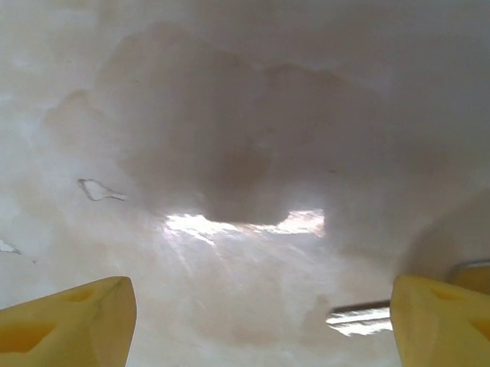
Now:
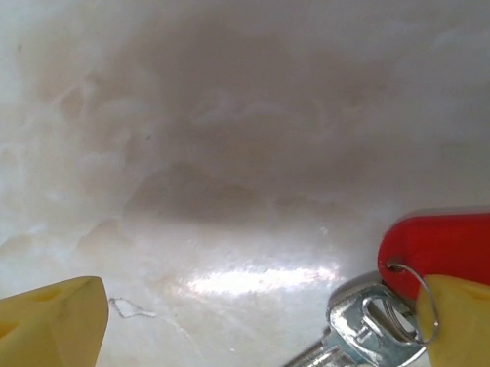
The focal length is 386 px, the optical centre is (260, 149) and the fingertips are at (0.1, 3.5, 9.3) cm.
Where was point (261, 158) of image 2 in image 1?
[254, 18]
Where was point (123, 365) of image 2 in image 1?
[91, 252]
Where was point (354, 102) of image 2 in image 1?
out of view
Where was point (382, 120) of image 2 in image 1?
out of view
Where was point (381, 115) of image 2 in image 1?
out of view
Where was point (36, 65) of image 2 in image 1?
out of view
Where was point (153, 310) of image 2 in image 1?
[125, 193]
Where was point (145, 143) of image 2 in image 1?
out of view
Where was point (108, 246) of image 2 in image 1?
[78, 120]
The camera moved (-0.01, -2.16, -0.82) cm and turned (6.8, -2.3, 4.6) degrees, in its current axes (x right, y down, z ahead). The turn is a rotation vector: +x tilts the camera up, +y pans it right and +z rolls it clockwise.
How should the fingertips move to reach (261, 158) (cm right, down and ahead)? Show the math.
In image 1: (254, 18)
Lens distortion: small
Without the rotation = (254, 18) rotated by (-6.8, 2.3, -4.6) degrees = (261, 68)
Shift in y = 68 − 158 = -90 px
Pixels from centre = 68 − 149 = -81 px
Depth = (focal length × move down − pixels from centre × move ahead) ÷ shift = (386 × (-2.16) − (-81) × (-0.82)) ÷ (-90) = (-833.76 − 66.42) ÷ (-90) = -900.18 ÷ (-90) = 10.0 cm
Right of the camera = (x − centre x) × depth ÷ focal length = (261 − 260) × 10.0 ÷ 386 = 0.0 cm
Down from the camera = (y − centre y) × depth ÷ focal length = (158 − 149) × 10.0 ÷ 386 = 0.2 cm
From the fingertips = (right, down, depth) − fingertips = (0.0, 0.2, 10.0) − (0.1, 3.5, 9.3) = (-0.1, -3.3, 0.7) cm
Between the fingers? no
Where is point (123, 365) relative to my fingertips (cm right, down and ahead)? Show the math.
In image 1: (91, 252)
Lens distortion: small
Without the rotation = (91, 252) rotated by (-6.8, 2.3, -4.6) degrees = (113, 314)
Shift in y = 314 − 365 = -51 px
Pixels from centre = 314 − 149 = 165 px
Depth = (focal length × move down − pixels from centre × move ahead) ÷ shift = (386 × (-2.16) − 165 × (-0.82)) ÷ (-51) = (-833.76 − (-135.3)) ÷ (-51) = -698.46 ÷ (-51) = 13.7 cm
Right of the camera = (x − centre x) × depth ÷ focal length = (123 − 260) × 13.7 ÷ 386 = -4.9 cm
Down from the camera = (y − centre y) × depth ÷ focal length = (365 − 149) × 13.7 ÷ 386 = 7.7 cm
From the fingertips = (right, down, depth) − fingertips = (-4.9, 7.7, 13.7) − (0.1, 3.5, 9.3) = (-5.0, 4.2, 4.4) cm
Between the fingers? no
